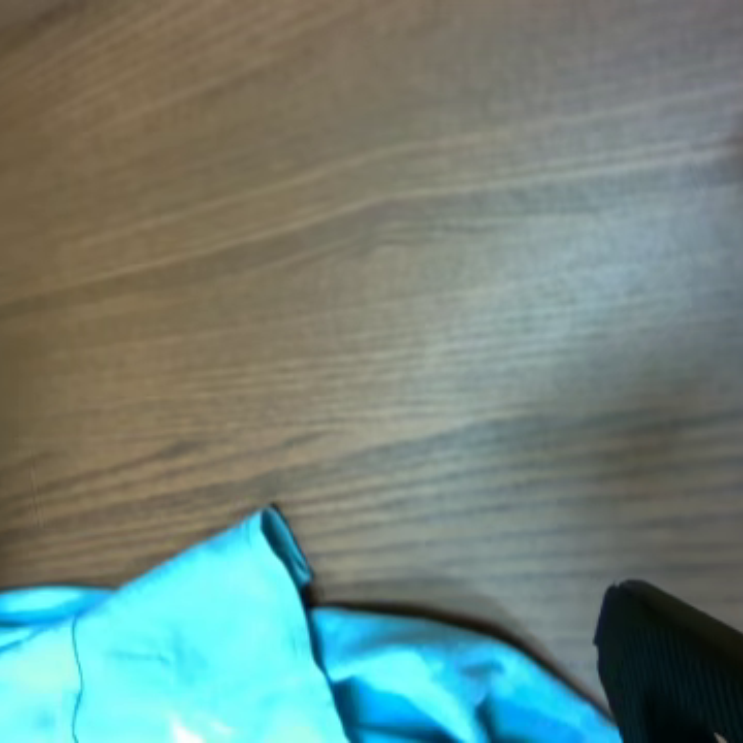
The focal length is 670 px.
Prompt: Estimate the vertical offset, in the tool frame, from the end-effector axis to the cloth at 190,657. (Unit: inches) Answer in a sentence.
Response: From the hand camera's perspective, the cloth at 190,657 is offset from the gripper centerline by 7.7 inches down.

Prompt: if the hand moves 3 inches straight ahead, does it still fall short of the cloth at 190,657
Response: yes

Prompt: What's the left-right separation from the fingertips to the cloth at 190,657? (Unit: inches) Answer in a sentence.
Response: The side-to-side move that centers the gripper on the cloth at 190,657 is 1.9 inches to the left.

